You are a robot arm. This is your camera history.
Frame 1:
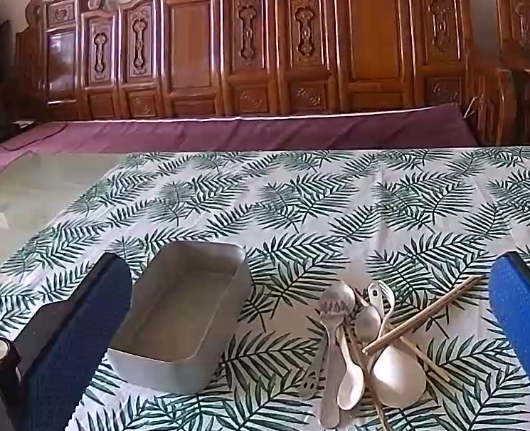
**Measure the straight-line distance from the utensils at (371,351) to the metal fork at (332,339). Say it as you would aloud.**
five centimetres

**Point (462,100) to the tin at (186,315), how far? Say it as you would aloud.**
one hundred twenty-four centimetres

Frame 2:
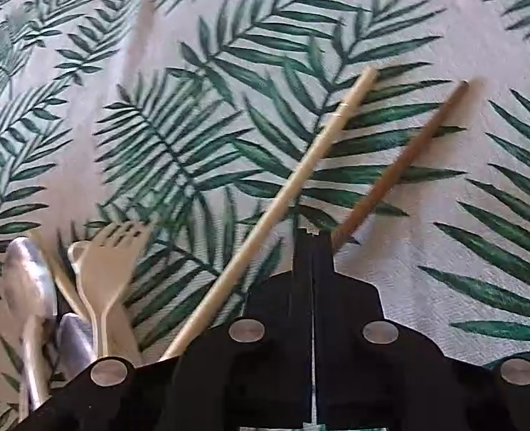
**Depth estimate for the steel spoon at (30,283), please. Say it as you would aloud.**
eighteen centimetres

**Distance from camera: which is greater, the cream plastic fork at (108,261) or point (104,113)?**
point (104,113)

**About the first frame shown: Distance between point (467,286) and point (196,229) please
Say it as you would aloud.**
forty-two centimetres

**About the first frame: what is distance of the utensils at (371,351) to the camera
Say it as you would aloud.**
forty-three centimetres

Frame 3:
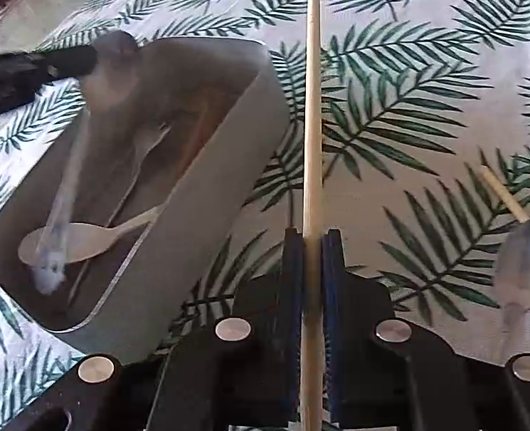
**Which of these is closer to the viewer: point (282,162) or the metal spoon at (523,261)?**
the metal spoon at (523,261)

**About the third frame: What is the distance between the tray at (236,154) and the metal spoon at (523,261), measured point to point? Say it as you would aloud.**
sixteen centimetres

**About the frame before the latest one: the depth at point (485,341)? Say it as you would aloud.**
twelve centimetres

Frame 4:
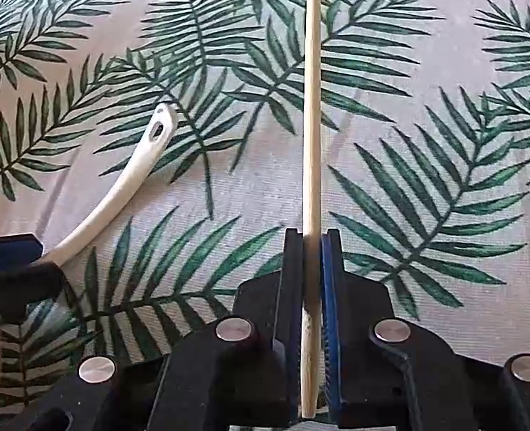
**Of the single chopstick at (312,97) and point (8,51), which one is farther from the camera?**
point (8,51)

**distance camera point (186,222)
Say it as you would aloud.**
seventeen centimetres

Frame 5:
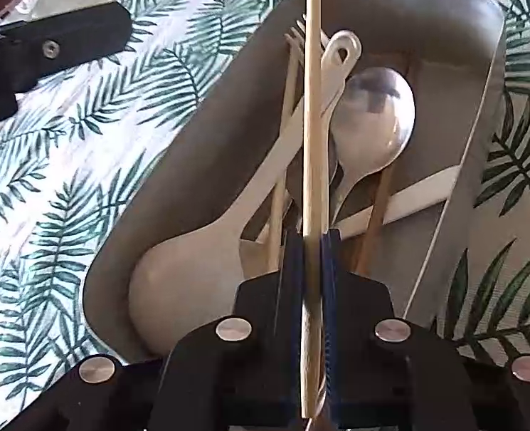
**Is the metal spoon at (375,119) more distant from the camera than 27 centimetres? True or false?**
false

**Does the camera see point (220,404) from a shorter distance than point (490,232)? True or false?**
true

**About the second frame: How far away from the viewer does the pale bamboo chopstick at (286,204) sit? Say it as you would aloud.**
sixteen centimetres

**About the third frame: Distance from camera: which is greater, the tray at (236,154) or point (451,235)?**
the tray at (236,154)

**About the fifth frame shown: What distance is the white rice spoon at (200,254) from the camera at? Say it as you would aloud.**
eighteen centimetres

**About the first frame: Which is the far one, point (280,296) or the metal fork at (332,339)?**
point (280,296)

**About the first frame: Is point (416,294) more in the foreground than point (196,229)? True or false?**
true

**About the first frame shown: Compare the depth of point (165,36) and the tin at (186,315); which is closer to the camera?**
the tin at (186,315)

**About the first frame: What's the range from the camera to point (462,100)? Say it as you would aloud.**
one hundred thirty-six centimetres

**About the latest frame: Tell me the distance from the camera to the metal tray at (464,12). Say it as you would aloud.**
eighteen centimetres

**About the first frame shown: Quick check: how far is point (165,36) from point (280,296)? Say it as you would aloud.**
one hundred forty-one centimetres

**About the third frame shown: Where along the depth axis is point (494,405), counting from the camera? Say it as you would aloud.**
seven centimetres

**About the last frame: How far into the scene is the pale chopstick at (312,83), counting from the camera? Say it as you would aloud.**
fifteen centimetres

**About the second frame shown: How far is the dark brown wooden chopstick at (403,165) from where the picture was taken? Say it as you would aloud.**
fifteen centimetres

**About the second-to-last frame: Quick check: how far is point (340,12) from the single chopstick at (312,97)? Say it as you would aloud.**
eleven centimetres

